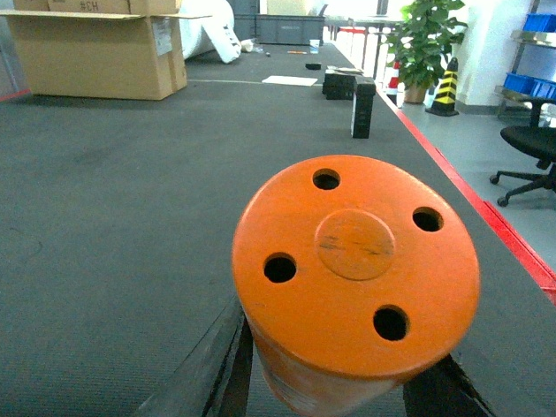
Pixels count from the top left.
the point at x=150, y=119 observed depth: 99.3 cm
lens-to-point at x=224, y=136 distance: 88.1 cm
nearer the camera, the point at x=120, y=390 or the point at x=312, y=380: the point at x=312, y=380
